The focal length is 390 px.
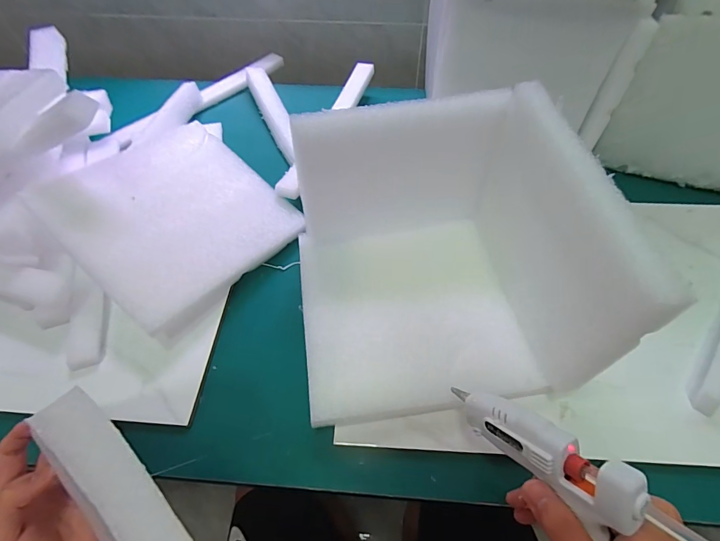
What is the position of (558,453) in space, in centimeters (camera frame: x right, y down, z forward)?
(11.8, 10.9, 23.5)

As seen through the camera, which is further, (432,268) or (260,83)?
(260,83)

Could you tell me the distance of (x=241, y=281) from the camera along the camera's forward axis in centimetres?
43.6

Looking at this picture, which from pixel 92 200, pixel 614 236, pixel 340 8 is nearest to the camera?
pixel 614 236

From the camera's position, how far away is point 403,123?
34.5 cm

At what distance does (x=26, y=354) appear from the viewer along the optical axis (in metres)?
0.380

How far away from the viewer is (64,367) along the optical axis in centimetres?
37.3

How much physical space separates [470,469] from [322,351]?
156 millimetres

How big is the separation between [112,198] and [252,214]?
0.140 m

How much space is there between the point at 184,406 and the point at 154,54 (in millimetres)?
804

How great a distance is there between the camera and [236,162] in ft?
1.595

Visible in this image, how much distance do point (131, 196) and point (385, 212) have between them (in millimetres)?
268

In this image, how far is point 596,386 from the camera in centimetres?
36.6

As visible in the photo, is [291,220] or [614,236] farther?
[291,220]

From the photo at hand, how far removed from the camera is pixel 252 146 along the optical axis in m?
0.597

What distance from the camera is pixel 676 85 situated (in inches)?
18.02

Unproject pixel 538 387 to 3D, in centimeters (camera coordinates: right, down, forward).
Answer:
(15.3, 10.0, 33.7)

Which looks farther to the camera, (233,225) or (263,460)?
(233,225)

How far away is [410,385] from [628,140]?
0.441 m

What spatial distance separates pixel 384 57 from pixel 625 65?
1.546 feet

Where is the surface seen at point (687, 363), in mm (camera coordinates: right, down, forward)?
(311, 88, 372)

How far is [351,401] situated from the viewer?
32.8 cm

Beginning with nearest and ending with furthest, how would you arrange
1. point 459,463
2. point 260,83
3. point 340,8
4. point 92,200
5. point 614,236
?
1. point 614,236
2. point 459,463
3. point 92,200
4. point 260,83
5. point 340,8
